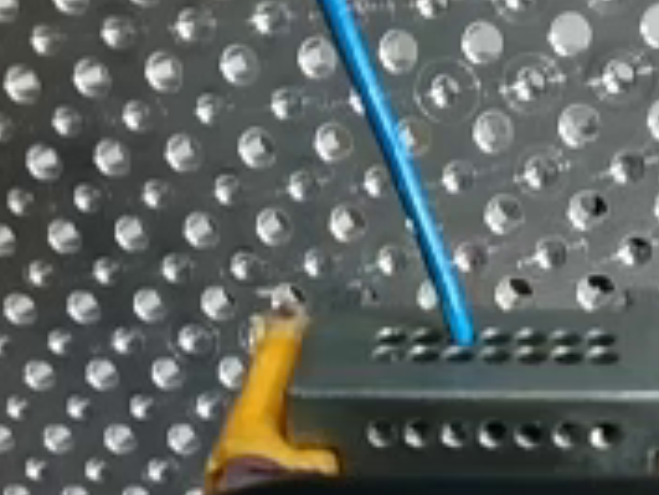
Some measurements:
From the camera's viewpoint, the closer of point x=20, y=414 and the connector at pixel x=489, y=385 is the connector at pixel x=489, y=385.
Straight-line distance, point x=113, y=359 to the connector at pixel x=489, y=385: 21.8 cm.
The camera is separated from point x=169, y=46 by 27.8 cm.
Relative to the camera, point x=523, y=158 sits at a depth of 25.4 cm.
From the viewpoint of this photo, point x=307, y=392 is 11.7 cm away.
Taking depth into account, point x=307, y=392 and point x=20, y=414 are 23.9 cm apart.
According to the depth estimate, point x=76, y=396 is 32.6 cm from the camera.
